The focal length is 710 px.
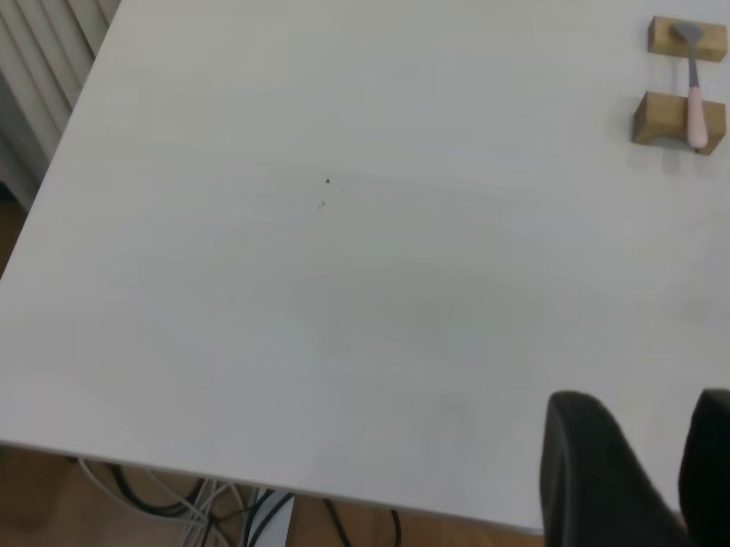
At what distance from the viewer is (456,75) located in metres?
0.605

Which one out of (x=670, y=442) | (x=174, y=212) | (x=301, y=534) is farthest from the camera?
(x=301, y=534)

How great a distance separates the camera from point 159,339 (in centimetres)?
49.6

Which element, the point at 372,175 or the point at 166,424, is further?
the point at 372,175

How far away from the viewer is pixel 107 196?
551 mm

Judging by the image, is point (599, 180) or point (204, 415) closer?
point (204, 415)

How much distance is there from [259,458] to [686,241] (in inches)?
13.47

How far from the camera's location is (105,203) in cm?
54.8

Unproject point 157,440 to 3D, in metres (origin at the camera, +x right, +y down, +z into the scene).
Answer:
(-0.133, 0.107, 0.463)

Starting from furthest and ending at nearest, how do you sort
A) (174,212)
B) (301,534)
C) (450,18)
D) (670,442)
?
(301,534), (450,18), (174,212), (670,442)

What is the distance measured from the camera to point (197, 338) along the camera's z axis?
1.628 feet

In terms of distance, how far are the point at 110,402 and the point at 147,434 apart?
1.37 inches

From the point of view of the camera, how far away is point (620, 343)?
492 mm

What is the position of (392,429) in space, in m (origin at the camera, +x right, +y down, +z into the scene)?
(0.018, 0.102, 0.465)

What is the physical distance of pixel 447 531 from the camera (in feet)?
4.198

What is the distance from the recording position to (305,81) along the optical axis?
60.3 centimetres

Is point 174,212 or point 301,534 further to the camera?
point 301,534

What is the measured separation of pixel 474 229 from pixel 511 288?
0.179ft

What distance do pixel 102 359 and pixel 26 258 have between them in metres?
0.104

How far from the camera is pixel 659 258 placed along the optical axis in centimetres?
52.2

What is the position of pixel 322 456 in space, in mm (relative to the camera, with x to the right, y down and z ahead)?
(-27, 117, 457)

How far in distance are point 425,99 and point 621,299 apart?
0.226m

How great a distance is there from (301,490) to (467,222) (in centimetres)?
22.8
